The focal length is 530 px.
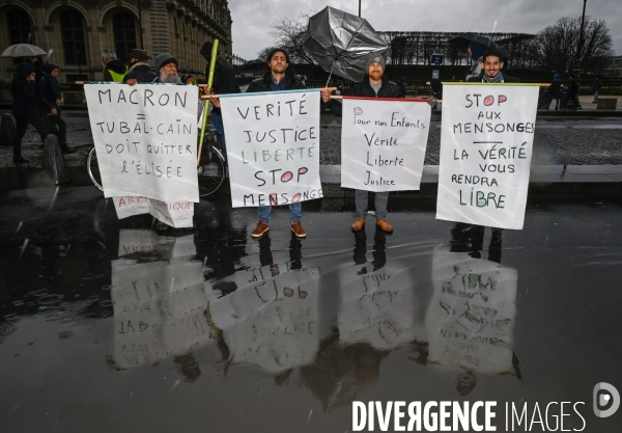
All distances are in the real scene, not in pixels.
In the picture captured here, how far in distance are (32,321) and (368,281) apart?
269 centimetres

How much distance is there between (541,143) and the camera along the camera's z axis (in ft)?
45.1

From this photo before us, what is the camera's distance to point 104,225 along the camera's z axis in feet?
21.1

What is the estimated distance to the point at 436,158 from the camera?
10992 millimetres

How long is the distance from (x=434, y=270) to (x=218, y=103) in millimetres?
2817

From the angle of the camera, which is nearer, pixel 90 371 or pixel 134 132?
pixel 90 371

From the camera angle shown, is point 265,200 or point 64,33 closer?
point 265,200

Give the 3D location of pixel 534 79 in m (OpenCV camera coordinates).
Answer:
(26.88, -16.47, 63.66)

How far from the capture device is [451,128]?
5590mm

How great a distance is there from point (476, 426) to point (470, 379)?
401 mm

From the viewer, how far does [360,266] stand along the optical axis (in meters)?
5.07

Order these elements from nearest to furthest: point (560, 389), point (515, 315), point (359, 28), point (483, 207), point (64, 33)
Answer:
point (560, 389)
point (515, 315)
point (483, 207)
point (359, 28)
point (64, 33)

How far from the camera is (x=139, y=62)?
7.48 meters

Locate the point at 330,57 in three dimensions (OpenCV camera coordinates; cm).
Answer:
(27, -227, 757)

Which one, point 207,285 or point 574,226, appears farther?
point 574,226

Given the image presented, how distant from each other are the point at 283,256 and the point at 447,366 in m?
2.39

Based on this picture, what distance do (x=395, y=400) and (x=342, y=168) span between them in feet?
11.5

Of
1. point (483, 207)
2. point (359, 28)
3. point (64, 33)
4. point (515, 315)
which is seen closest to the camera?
point (515, 315)

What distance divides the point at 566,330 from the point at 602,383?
66 centimetres

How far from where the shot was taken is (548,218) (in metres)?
6.76

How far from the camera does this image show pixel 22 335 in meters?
3.69

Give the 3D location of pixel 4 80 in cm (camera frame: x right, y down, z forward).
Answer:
(-2329, -1032, 4022)

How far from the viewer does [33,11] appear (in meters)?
40.2
